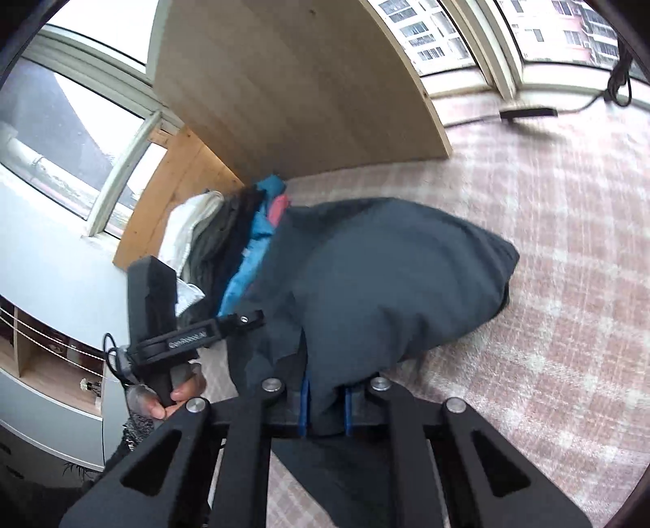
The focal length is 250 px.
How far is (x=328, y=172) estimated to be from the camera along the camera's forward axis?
0.415 metres

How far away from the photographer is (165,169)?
576mm

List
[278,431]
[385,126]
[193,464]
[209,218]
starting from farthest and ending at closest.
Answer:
[209,218], [385,126], [278,431], [193,464]

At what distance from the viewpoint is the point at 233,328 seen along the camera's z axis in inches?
7.41

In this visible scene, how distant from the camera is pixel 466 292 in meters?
0.115

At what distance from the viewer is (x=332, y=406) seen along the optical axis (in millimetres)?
80

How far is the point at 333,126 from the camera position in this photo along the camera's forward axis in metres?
0.318

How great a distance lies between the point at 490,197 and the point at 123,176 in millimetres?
861

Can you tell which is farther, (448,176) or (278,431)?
(448,176)

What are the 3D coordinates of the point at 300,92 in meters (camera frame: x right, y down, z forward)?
(-0.033, -0.250, 0.283)

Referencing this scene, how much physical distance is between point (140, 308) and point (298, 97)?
1.085 ft

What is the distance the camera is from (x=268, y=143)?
1.432 ft

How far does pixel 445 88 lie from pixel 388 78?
155mm

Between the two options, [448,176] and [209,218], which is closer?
[448,176]

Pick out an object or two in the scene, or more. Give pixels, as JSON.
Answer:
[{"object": "pink checked cloth", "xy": [569, 284]}]

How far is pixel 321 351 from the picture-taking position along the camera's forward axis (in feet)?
0.300

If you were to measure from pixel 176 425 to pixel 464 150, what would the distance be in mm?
339

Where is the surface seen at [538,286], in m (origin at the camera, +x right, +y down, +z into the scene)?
(0.171, 0.012, 0.145)
